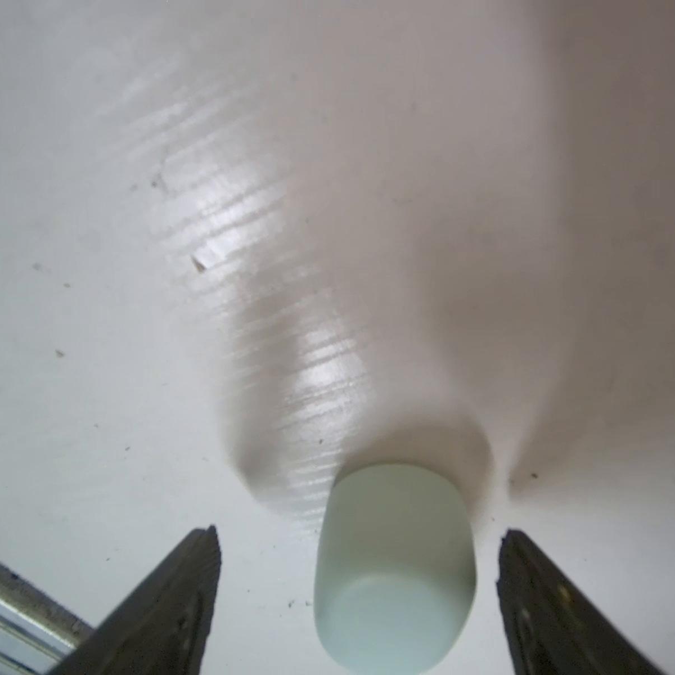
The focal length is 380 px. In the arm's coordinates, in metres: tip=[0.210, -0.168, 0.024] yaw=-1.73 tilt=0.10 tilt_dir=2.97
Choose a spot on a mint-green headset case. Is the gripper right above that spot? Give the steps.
Mint-green headset case: at (394, 560)
Where the gripper would land: (357, 549)
Gap right in the image: about 0.009 m
Gap up in the image: about 0.008 m (measured parallel to the ground, though from here the point appears below the landing spot)
Image right, in the arm's axes = (cos(yaw), sin(yaw)) = (cos(-1.73), sin(-1.73)) = (-0.159, -0.987)
Image up, in the arm's axes = (-sin(yaw), cos(yaw)) = (0.987, -0.159)
Move = gap right * image right + gap up * image up = 0.009 * (-0.159, -0.987) + 0.008 * (0.987, -0.159) = (0.006, -0.010) m
New position = tip + move = (0.210, -0.168) + (0.006, -0.010) = (0.216, -0.178) m
Distance to move = sqrt(0.006^2 + (-0.010)^2) = 0.012 m
Lined up (within 0.02 m)? 0.012 < 0.02, so yes
